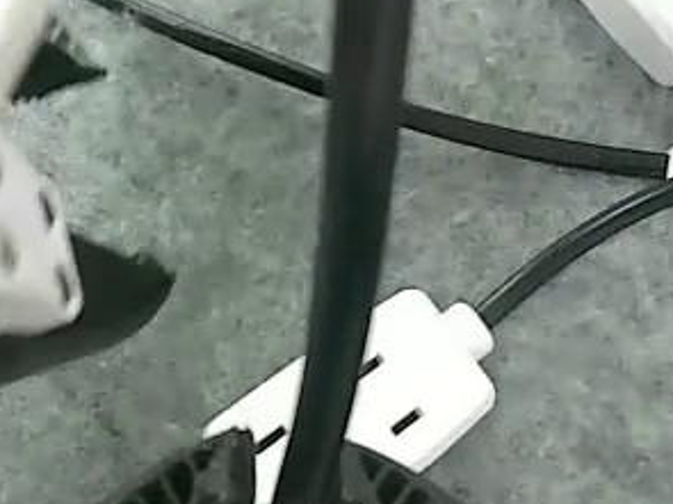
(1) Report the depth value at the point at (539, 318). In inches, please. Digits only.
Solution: 8.2
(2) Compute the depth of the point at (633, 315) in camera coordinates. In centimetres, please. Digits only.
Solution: 20.7
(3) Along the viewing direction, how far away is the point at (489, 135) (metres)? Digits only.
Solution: 0.208
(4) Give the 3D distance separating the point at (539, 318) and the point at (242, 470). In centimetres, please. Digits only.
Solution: 10.1
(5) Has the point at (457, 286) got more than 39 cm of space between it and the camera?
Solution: No.
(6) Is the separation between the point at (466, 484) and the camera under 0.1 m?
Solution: No.
